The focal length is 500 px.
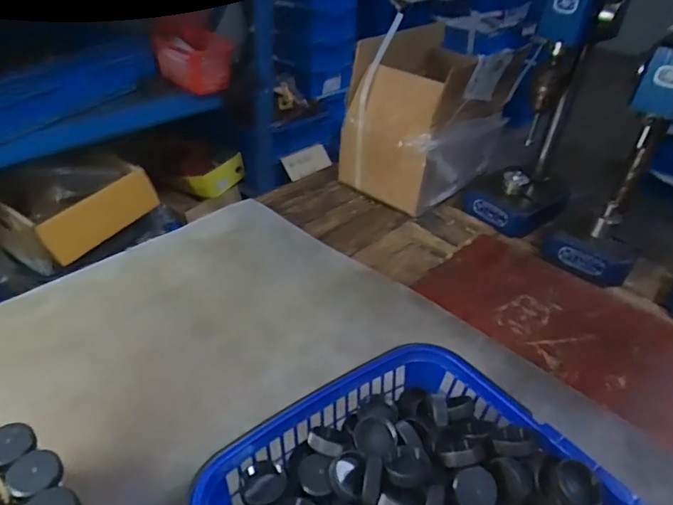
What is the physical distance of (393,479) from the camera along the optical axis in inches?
14.39

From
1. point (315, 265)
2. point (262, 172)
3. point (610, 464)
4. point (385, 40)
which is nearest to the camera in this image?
point (610, 464)

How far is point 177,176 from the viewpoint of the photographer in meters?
1.518

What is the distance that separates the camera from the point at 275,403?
507 mm

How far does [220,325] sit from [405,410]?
242mm

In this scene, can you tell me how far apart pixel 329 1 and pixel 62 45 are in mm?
903

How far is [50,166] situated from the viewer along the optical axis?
117.6 cm

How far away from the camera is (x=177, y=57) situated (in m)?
1.239

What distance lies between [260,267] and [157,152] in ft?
3.098

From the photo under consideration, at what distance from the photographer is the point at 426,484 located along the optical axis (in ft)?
1.210

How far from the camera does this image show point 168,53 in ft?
4.076

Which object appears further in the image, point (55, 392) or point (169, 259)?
point (169, 259)

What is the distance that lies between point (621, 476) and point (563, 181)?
0.504 meters

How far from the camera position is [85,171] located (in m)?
1.191

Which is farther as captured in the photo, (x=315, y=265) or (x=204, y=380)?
(x=315, y=265)

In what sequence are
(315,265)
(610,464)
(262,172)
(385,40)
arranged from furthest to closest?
(262,172), (385,40), (315,265), (610,464)

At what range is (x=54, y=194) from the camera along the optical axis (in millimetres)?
1158

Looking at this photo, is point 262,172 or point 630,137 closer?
point 630,137

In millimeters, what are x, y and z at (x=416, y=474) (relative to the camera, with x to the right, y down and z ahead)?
(59, 164, 371)

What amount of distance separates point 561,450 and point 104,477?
0.377 m

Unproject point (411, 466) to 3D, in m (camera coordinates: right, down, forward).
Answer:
(0.056, 0.160, 0.375)

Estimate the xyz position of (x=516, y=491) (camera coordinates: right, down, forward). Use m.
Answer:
(0.133, 0.177, 0.370)

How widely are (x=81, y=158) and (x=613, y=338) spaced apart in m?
1.182
